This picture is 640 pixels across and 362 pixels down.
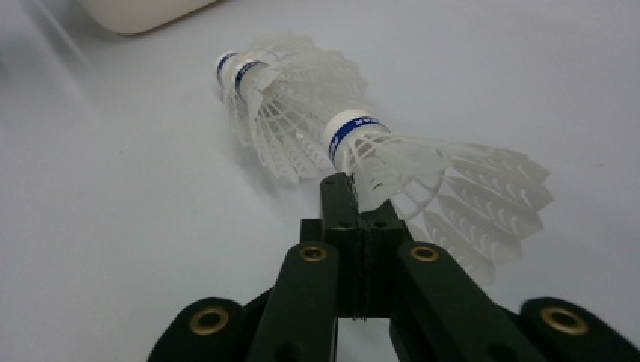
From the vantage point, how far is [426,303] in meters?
0.057

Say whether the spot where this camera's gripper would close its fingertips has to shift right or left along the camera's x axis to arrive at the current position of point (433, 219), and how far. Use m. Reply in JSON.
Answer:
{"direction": "right", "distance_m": 0.034}

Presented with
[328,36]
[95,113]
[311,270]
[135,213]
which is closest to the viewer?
[311,270]

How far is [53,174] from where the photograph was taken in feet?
0.614

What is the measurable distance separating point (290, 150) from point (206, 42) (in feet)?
0.484

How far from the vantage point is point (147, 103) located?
220mm

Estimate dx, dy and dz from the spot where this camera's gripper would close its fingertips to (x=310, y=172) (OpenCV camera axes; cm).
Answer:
(-1.4, -1.1, 5.7)

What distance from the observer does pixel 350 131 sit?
0.402ft

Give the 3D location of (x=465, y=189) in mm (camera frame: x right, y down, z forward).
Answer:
(53, 3, 118)

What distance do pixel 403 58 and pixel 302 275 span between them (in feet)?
0.661

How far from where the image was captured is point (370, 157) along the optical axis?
10.8 centimetres

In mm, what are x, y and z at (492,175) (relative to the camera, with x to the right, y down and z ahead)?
(60, -2, 113)

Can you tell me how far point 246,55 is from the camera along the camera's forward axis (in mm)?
187

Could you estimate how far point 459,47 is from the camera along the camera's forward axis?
0.228 meters

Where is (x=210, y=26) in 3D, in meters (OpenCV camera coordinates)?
(-0.093, -0.131, 0.278)

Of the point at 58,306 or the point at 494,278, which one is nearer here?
the point at 494,278

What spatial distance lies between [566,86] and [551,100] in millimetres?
17

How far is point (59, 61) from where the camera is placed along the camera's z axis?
26.4 cm

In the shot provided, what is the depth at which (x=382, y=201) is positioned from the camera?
0.090 metres

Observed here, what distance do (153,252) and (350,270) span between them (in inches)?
4.40

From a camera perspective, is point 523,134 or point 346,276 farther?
point 523,134

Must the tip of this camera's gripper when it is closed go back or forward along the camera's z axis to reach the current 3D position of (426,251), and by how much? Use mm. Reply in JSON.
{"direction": "back", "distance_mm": 40}

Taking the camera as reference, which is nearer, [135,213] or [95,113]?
[135,213]

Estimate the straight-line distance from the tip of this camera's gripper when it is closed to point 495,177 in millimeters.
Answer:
53

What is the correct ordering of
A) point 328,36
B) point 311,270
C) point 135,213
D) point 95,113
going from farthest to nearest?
point 328,36 > point 95,113 > point 135,213 > point 311,270

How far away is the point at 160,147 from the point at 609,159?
0.239 metres

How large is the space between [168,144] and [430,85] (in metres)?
0.165
